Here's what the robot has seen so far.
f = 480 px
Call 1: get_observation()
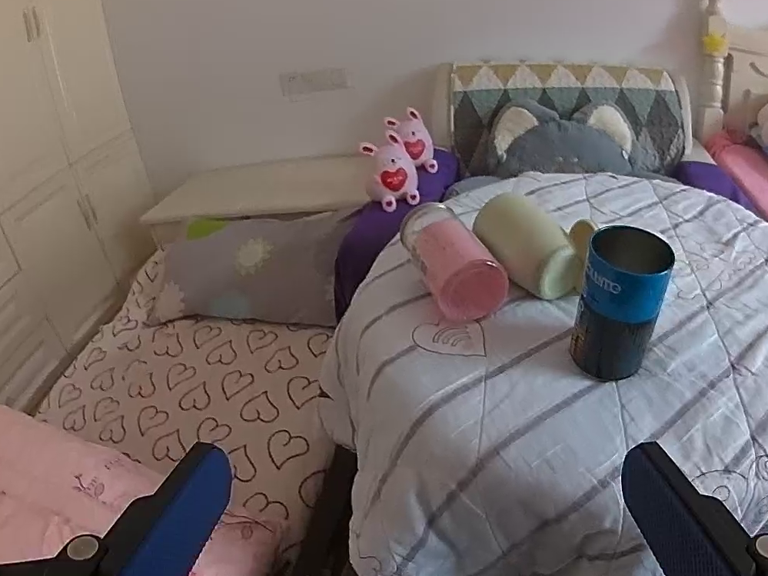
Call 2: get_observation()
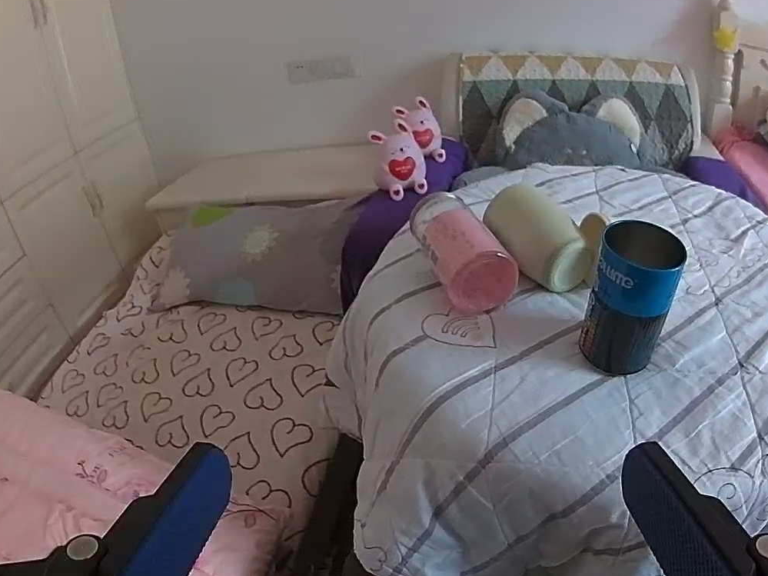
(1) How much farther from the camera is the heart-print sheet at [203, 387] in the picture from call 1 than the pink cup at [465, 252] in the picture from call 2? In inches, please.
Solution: 24.8 inches
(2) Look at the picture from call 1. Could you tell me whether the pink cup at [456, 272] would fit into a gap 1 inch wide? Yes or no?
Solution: no
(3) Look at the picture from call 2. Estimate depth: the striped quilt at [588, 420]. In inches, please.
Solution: 12.9 inches
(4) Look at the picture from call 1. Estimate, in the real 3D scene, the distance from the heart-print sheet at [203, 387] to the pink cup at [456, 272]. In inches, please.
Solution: 34.1 inches
